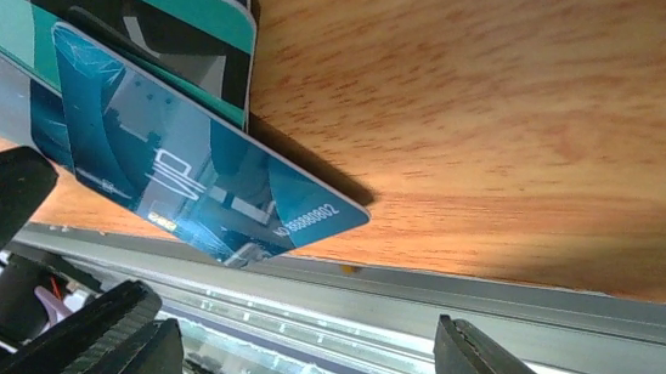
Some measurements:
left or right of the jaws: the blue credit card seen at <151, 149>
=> Left
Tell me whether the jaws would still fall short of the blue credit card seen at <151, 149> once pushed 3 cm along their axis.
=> Nope
